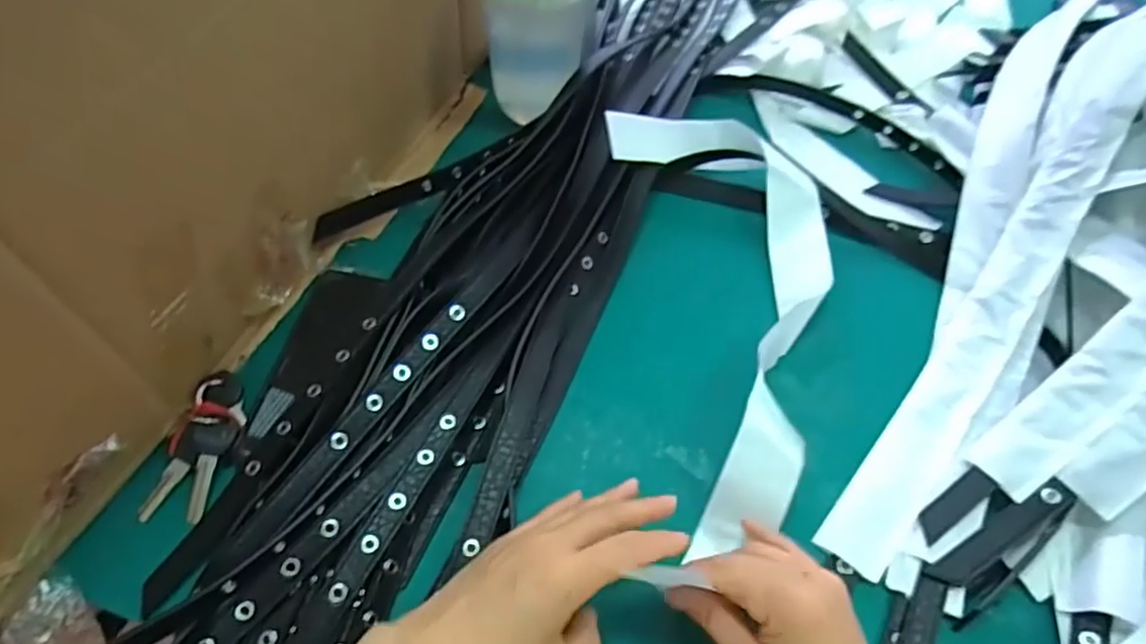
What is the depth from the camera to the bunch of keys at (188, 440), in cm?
45.0
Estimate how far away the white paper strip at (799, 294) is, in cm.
48.6
